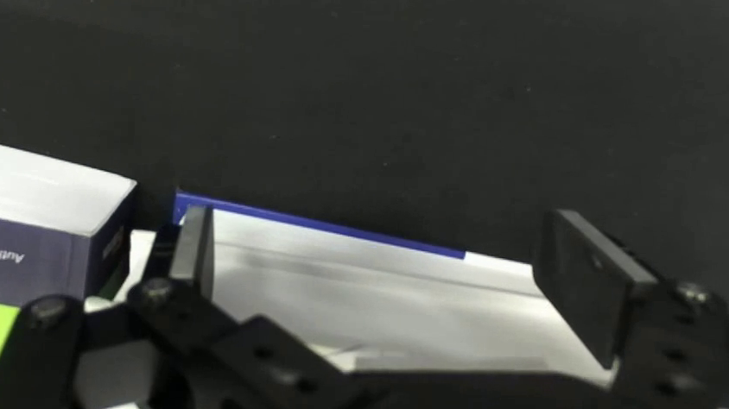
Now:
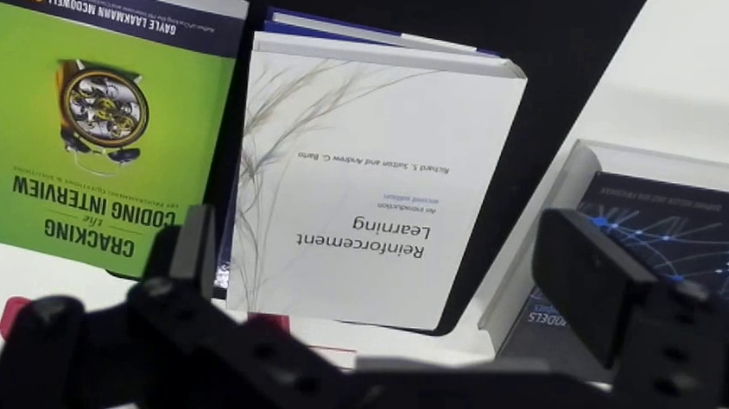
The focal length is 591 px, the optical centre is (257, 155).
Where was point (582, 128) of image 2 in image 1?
out of view
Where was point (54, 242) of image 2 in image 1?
out of view
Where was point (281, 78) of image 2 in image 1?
hidden
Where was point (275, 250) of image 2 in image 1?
out of view
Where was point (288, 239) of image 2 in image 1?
out of view
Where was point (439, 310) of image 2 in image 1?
out of view
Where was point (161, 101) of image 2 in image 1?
out of view
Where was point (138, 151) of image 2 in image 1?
out of view
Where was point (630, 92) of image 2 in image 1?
out of view
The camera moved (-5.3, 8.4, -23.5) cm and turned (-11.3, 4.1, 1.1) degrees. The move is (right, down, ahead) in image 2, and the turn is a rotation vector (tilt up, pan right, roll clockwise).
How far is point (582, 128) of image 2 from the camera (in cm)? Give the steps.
In image 1: out of view, so can't triangulate
Depth ≈ 48.6 cm
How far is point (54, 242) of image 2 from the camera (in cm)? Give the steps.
In image 1: out of view, so can't triangulate
Depth ≈ 52.0 cm
